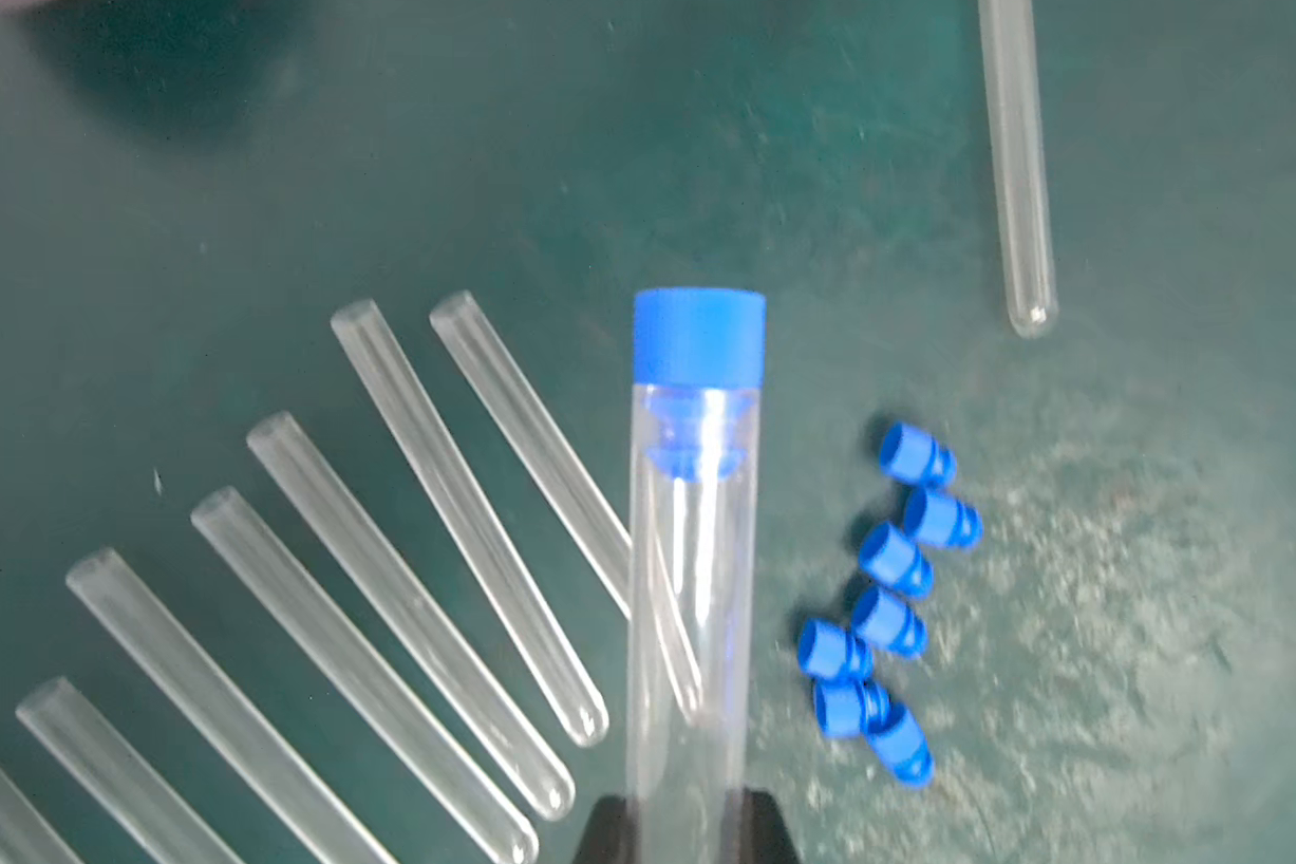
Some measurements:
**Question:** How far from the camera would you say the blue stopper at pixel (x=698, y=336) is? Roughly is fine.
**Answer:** approximately 8 cm

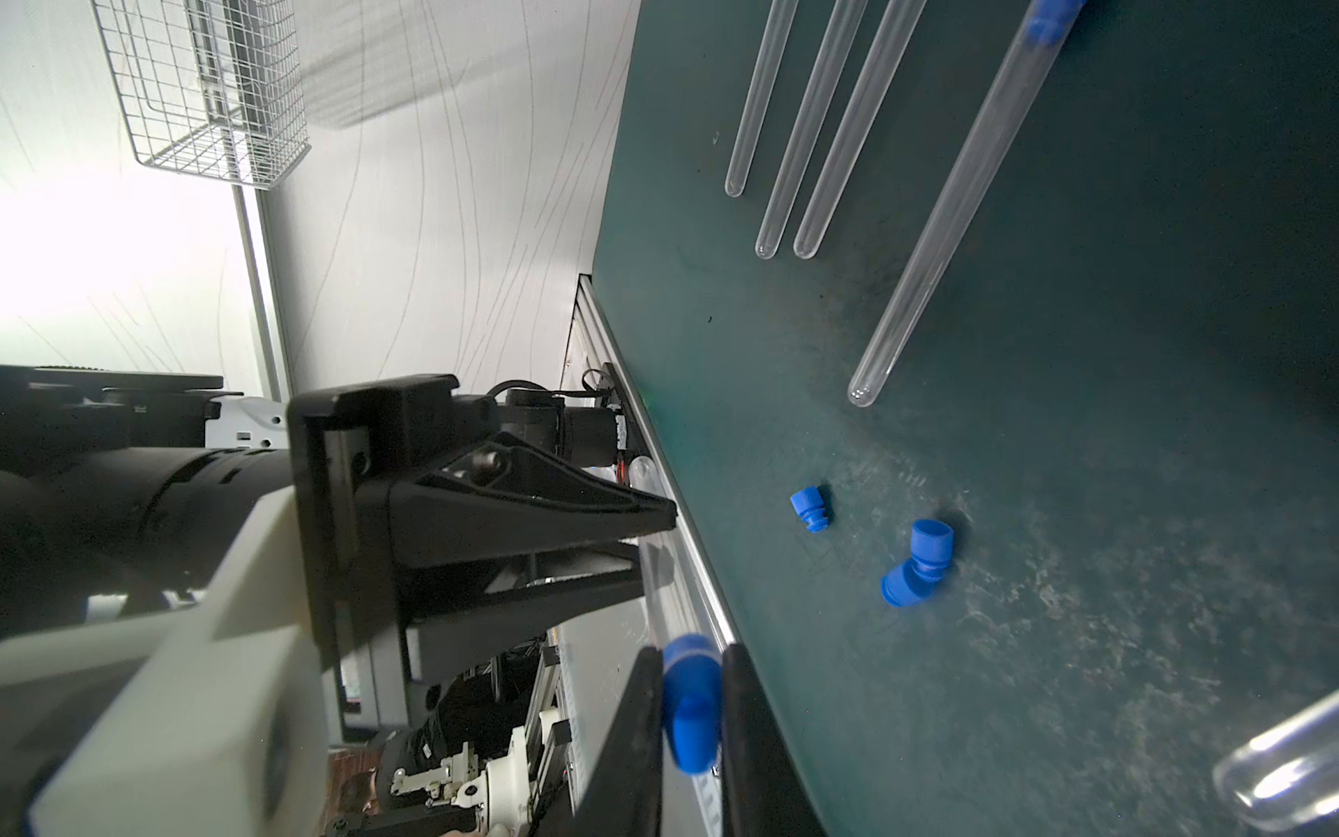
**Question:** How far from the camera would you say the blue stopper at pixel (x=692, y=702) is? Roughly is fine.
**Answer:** approximately 8 cm

